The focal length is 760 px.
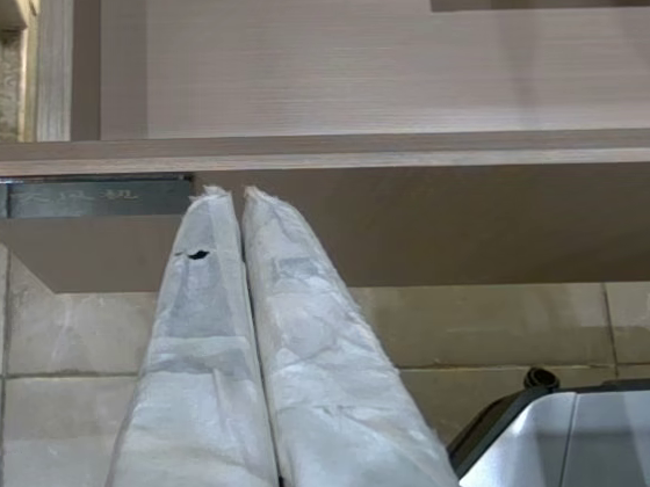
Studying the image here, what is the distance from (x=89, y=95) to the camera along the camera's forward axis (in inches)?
16.15

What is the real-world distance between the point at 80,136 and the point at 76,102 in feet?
0.07

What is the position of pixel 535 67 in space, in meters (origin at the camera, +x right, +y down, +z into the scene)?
(0.129, -0.113, 0.522)

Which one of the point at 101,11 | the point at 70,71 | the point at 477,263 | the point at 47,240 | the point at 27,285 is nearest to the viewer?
the point at 47,240

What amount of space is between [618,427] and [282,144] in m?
0.32

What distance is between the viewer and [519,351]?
726 mm

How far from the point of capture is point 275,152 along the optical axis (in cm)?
26.7

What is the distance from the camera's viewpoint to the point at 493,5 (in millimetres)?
528

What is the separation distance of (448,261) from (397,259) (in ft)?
0.10

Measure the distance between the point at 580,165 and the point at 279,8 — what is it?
27.1 cm

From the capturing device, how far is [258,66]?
491mm

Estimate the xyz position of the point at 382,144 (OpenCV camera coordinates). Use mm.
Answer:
(18, -36, 281)

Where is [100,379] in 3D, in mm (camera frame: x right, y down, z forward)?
(-199, 120, 644)

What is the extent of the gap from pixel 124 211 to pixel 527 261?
0.23 meters

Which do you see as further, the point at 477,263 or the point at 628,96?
the point at 628,96

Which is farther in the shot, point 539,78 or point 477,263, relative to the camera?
point 539,78

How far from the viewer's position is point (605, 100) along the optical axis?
20.67 inches

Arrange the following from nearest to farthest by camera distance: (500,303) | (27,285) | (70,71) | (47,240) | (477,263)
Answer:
(47,240) < (70,71) < (477,263) < (27,285) < (500,303)

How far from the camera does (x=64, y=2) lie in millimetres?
360

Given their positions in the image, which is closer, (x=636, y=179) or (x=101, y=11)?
(x=636, y=179)

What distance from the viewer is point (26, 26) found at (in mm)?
668

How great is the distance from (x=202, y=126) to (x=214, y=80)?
0.106 ft

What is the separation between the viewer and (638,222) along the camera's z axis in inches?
14.94
